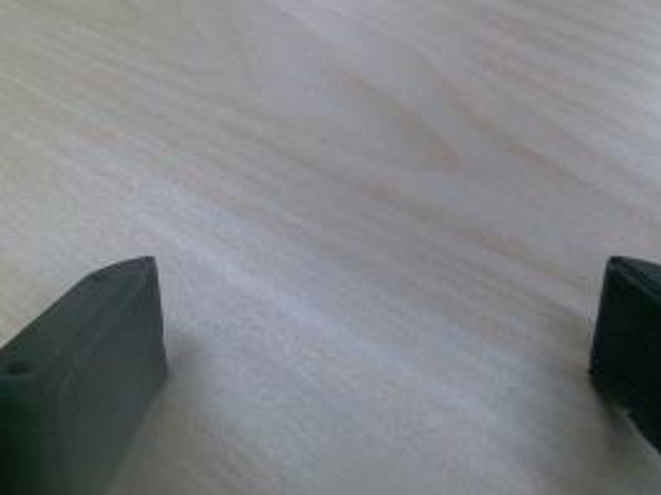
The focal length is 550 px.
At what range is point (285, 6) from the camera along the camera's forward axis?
0.150 m

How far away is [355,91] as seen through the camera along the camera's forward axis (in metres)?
0.134

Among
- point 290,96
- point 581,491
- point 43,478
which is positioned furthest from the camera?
point 290,96

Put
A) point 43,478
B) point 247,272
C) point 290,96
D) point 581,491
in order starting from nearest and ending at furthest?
point 43,478 < point 581,491 < point 247,272 < point 290,96

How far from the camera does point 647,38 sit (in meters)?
0.142

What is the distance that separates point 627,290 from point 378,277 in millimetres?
46

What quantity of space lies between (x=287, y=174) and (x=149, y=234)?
0.107 ft

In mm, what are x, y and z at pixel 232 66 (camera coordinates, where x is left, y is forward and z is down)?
(25, 139, -46)

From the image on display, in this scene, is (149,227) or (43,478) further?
(149,227)

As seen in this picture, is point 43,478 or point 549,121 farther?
point 549,121

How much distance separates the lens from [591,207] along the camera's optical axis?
11.7 cm

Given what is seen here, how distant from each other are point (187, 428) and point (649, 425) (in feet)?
0.241

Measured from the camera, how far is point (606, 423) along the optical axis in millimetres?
96

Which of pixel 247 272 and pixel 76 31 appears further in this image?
pixel 76 31

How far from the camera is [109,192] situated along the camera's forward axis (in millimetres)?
121

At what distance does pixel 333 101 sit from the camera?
0.133 m

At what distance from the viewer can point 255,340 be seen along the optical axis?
10.4cm

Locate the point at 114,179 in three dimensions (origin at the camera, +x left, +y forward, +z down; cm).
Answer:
(4.8, 12.2, -1.5)

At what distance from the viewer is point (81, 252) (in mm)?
114

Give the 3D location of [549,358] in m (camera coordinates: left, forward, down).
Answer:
(-0.041, 0.102, 0.021)

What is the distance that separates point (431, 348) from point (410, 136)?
0.167 ft

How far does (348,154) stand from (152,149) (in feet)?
0.149

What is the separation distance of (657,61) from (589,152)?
0.037 m
